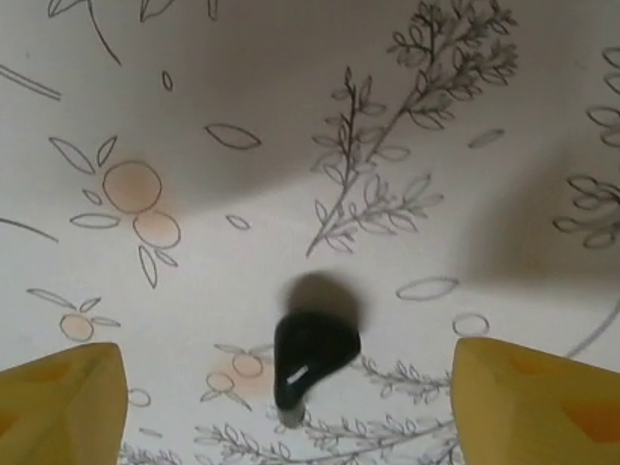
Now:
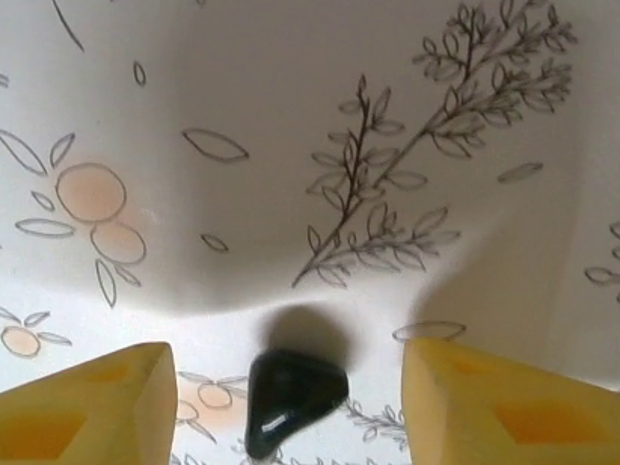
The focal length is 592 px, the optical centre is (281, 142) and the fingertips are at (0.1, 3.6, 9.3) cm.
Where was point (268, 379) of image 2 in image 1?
[290, 337]
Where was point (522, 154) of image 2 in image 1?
[486, 123]
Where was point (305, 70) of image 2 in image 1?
[301, 66]
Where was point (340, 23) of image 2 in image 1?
[325, 25]
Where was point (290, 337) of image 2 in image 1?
[307, 301]
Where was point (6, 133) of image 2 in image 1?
[60, 140]
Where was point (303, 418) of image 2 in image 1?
[323, 370]
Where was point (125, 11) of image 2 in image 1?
[153, 30]
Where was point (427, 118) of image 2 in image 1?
[404, 98]
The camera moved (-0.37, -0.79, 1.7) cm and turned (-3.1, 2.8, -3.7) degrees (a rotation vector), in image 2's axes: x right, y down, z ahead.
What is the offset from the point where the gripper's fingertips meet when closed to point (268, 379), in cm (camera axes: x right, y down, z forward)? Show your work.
Same point in image 1: (290, 337)
Lens distortion: small
With the camera's turn undone = (290, 337) rotated by (3.1, -2.8, 3.7) degrees = (250, 302)
Parallax in y = 302 - 379 = -77 px
Pixels from centre = 302 - 142 = 160 px
Depth = (focal length · move down - pixels from centre · move ahead) / parallax = (592 · (-0.79) - 160 · 1.7) / (-77) = (-467.68 - 272) / (-77) = -739.68 / (-77) = 9.6 cm
Right of the camera = (x - centre x) · depth / focal length = (268 - 281) · 9.6 / 592 = -0.2 cm
Down from the camera = (y - centre y) · depth / focal length = (379 - 142) · 9.6 / 592 = 3.8 cm
From the fingertips = (right, down, depth) - fingertips = (-0.2, 3.8, 9.6) - (0.1, 3.6, 9.3) = (-0.3, 0.2, 0.3) cm
Between the fingers? yes
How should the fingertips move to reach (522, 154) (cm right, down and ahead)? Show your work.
Same point in image 1: (486, 123)
Lens distortion: small
With the camera's turn undone = (486, 123) rotated by (3.1, -2.8, 3.7) degrees = (456, 104)
Parallax in x = 456 - 522 = -66 px
Pixels from centre = 456 - 281 = 175 px
Depth = (focal length · move right - pixels from centre · move ahead) / parallax = (592 · (-0.37) - 175 · 1.7) / (-66) = (-219.04 - 297.5) / (-66) = -516.54 / (-66) = 7.8 cm
Right of the camera = (x - centre x) · depth / focal length = (522 - 281) · 7.8 / 592 = 3.2 cm
Down from the camera = (y - centre y) · depth / focal length = (154 - 142) · 7.8 / 592 = 0.2 cm
From the fingertips = (right, down, depth) - fingertips = (3.2, 0.2, 7.8) - (0.1, 3.6, 9.3) = (3.1, -3.4, -1.5) cm
Between the fingers? no
